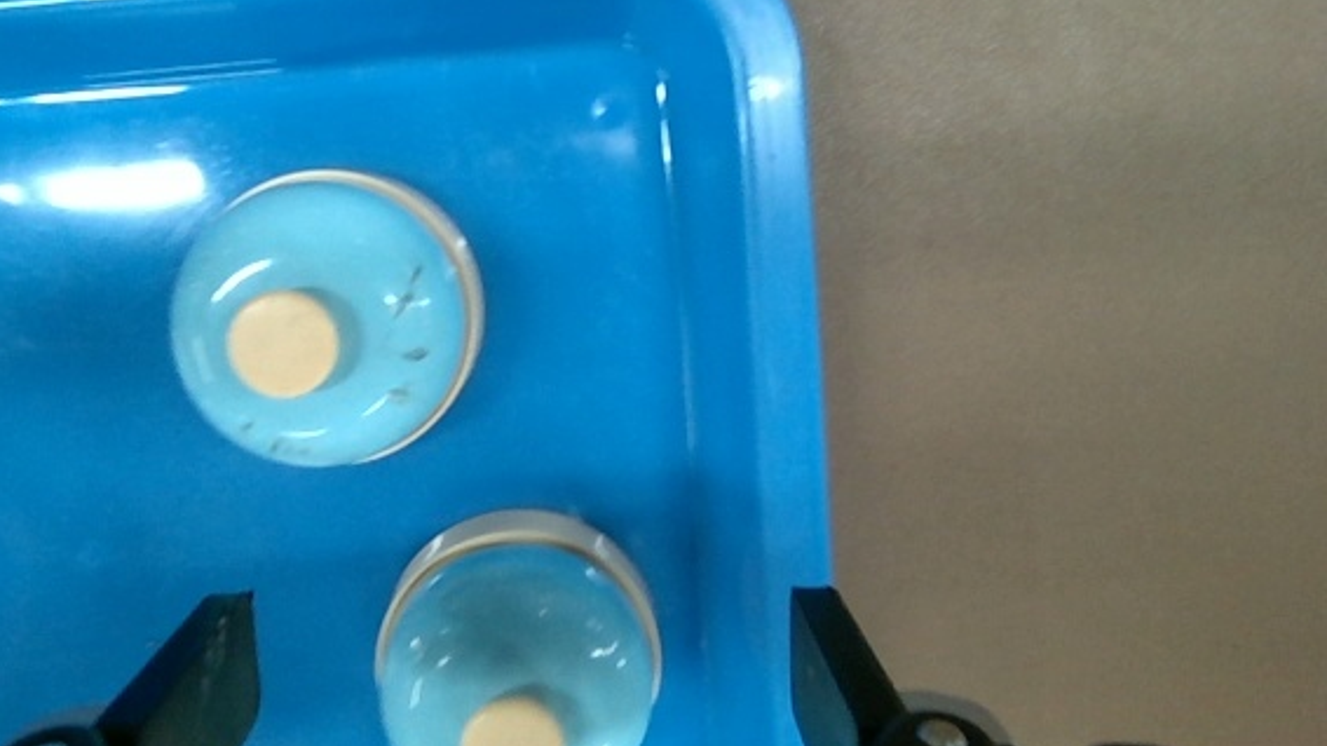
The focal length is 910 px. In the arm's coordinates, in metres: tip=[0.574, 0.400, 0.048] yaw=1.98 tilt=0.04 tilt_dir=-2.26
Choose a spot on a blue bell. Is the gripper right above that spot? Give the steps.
Blue bell: pixel (516, 667)
Going straight down, the gripper lands at: (533, 537)
Error right in the picture: about -0.002 m
Error up in the picture: about -0.020 m
Picture right, in the arm's axes = (cos(yaw), sin(yaw)) = (cos(1.98), sin(1.98)) = (-0.398, 0.917)
Picture up, in the arm's axes = (-sin(yaw), cos(yaw)) = (-0.917, -0.398)
Move = error right * picture right + error up * picture up = -0.002 * (-0.398, 0.917) + (-0.020) * (-0.917, -0.398) = (0.019, 0.006) m
Goal = tip + move = (0.574, 0.400) + (0.019, 0.006) = (0.593, 0.406) m
Distance to move = sqrt(0.019^2 + 0.006^2) = 0.01992 m
Lined up (within 0.02 m)? 0.01992 < 0.02, so yes
